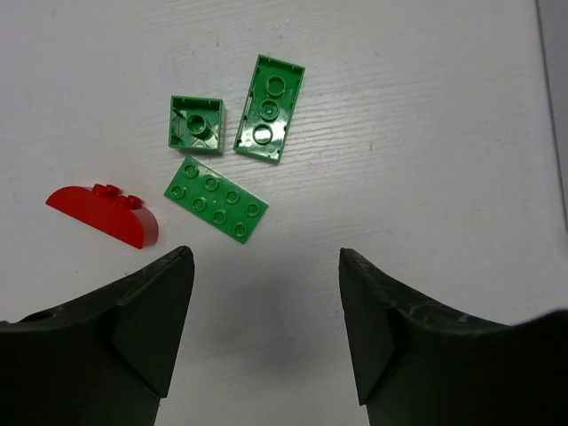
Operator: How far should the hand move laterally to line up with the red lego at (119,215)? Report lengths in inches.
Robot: 3.6 inches to the left, more or less.
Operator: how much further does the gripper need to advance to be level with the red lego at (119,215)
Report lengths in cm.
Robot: Approximately 5.2 centimetres.
